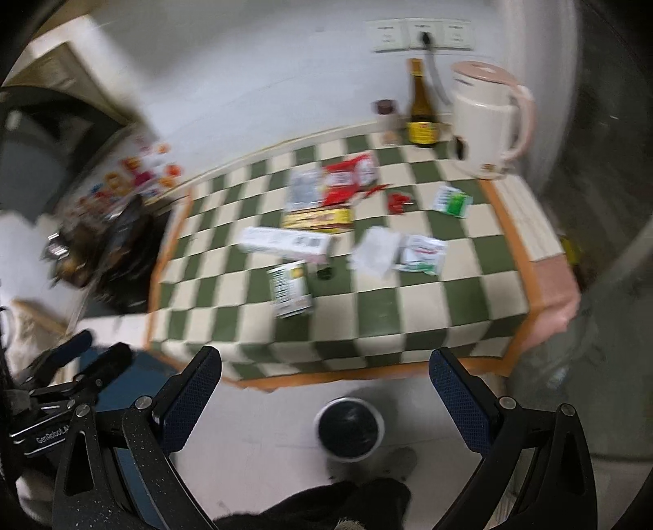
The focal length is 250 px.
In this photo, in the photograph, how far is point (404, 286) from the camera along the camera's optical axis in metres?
0.42

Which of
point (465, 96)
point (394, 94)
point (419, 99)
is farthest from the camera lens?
point (394, 94)

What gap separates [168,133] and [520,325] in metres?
1.06

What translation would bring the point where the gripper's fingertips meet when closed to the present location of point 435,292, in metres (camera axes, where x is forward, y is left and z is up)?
(0.269, -0.184, 0.014)

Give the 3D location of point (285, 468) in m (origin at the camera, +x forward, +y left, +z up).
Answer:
(0.972, 0.196, -0.926)

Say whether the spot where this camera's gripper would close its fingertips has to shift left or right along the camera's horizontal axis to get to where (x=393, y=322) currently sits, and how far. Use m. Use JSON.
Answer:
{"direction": "right", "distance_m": 0.108}

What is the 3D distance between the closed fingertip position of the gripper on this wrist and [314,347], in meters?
0.32

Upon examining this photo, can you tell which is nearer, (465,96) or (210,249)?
(465,96)

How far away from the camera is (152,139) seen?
597 mm

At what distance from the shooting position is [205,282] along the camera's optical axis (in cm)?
55.0

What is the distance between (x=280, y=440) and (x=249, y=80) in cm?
143.6

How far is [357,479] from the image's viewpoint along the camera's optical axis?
87.1 centimetres

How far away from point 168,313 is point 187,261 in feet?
0.50

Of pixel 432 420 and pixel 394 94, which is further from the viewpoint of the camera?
pixel 432 420

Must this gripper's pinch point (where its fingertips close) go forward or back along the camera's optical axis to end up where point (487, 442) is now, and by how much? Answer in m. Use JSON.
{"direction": "back", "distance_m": 0.072}

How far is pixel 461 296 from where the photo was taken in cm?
38.2

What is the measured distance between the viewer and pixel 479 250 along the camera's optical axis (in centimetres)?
40.8

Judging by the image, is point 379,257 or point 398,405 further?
point 398,405

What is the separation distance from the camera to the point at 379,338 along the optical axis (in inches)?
15.83

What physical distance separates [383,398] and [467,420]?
1096 mm

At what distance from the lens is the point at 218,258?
574 mm

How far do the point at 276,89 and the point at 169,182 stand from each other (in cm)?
54.4

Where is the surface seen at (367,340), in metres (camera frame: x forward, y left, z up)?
(0.406, -0.070, -0.102)

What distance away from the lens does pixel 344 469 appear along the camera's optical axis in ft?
2.98

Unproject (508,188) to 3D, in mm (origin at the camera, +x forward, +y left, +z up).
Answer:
(449, -425, 211)

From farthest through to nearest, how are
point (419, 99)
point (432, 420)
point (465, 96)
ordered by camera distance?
point (432, 420), point (419, 99), point (465, 96)

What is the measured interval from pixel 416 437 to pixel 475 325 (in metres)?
0.83
